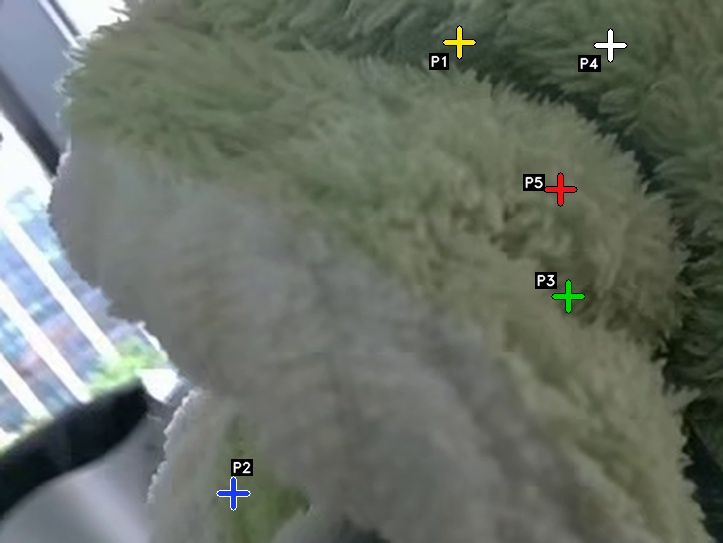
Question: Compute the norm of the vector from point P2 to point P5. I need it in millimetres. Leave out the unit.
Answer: 55

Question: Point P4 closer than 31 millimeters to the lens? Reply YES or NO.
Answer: NO

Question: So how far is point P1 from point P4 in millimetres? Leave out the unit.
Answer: 12

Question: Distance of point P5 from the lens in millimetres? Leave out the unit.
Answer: 61

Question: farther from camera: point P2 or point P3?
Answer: point P2

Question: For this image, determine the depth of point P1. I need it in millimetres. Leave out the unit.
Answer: 67

